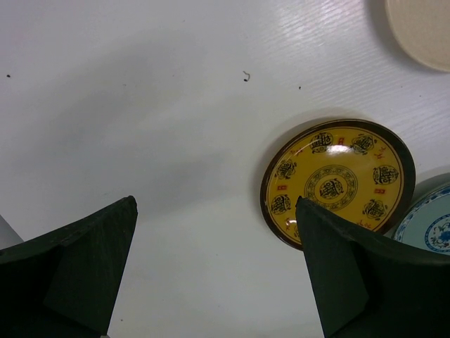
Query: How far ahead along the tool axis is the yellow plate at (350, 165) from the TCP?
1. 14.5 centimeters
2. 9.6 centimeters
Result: 2
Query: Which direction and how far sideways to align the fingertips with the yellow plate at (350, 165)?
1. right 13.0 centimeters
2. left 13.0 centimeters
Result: 1
